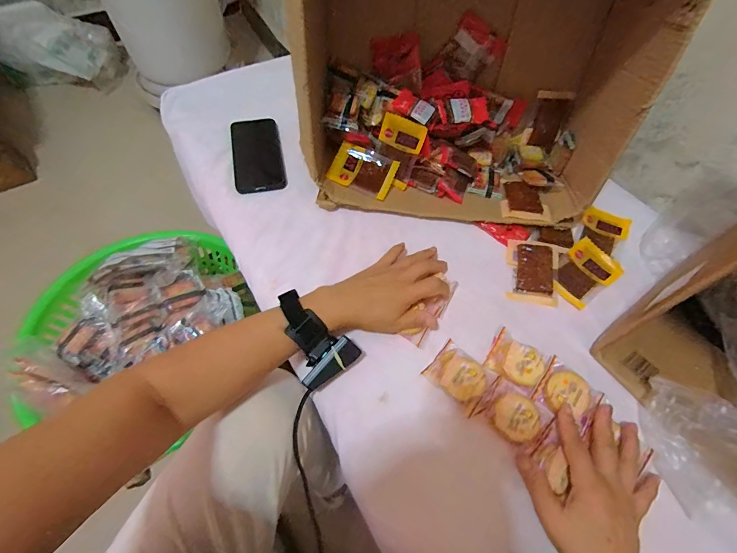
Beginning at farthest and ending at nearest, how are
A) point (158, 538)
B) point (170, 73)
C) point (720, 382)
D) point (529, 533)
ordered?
point (170, 73), point (720, 382), point (158, 538), point (529, 533)

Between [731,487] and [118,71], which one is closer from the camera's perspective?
[731,487]

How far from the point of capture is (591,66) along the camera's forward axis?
51.0 centimetres

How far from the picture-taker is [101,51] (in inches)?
55.71

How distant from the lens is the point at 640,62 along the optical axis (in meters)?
0.409

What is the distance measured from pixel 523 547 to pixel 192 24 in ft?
5.788

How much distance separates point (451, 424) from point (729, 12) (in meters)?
0.583

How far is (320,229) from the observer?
0.507 meters

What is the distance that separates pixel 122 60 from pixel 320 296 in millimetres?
1722

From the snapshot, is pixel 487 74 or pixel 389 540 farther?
pixel 487 74

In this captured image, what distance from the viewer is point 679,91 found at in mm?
486

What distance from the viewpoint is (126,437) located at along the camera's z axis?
277 millimetres

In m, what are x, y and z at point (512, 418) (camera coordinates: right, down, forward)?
(0.156, 0.153, 0.381)

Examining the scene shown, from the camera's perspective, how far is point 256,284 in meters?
0.484

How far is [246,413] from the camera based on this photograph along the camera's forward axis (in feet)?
1.267

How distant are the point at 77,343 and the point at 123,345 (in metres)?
0.072

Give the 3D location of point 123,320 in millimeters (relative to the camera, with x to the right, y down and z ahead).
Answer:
(-339, 60, 489)

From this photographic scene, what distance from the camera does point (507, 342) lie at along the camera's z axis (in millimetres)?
425

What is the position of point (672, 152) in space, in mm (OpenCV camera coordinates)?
(454, -185, 526)

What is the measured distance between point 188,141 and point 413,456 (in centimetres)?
60.6

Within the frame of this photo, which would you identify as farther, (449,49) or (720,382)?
(449,49)

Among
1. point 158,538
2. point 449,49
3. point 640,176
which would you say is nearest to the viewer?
point 158,538

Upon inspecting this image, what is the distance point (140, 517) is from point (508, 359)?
0.457 meters
